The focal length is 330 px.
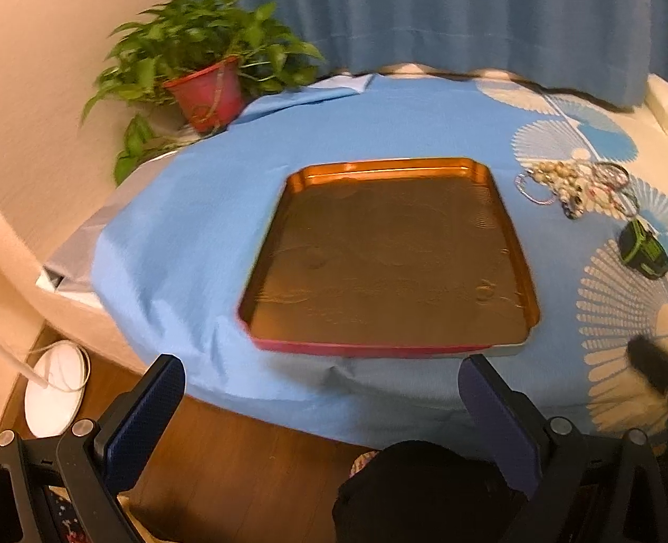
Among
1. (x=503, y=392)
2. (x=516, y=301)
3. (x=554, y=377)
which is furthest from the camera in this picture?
(x=516, y=301)

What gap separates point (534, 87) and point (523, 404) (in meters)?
0.768

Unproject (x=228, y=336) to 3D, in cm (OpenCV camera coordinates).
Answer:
(-9.0, 5.6, 26.5)

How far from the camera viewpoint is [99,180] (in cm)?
47.5

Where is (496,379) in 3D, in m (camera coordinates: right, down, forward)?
(0.050, 0.033, 0.088)

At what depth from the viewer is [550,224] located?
0.958 feet

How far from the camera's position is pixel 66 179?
40.2cm

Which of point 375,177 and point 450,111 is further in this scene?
point 450,111

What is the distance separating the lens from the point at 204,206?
0.375 meters

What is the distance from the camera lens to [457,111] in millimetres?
487

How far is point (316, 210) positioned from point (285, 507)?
63.2 centimetres

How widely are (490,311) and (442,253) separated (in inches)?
2.93

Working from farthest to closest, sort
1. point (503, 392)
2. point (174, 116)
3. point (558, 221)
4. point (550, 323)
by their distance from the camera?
point (174, 116) > point (558, 221) > point (550, 323) > point (503, 392)

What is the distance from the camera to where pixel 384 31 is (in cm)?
55.3

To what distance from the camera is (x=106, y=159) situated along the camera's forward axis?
0.479 meters

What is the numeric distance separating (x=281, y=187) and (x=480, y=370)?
349 millimetres

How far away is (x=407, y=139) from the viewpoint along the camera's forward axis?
438 millimetres

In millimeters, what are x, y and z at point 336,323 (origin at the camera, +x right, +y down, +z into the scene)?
(2, 42, 264)

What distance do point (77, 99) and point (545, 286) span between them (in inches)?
28.52

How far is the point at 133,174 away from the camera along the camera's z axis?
491 mm

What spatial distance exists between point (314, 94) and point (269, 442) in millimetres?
768

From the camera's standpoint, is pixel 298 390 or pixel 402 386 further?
pixel 298 390

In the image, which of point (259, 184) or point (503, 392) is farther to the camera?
point (259, 184)
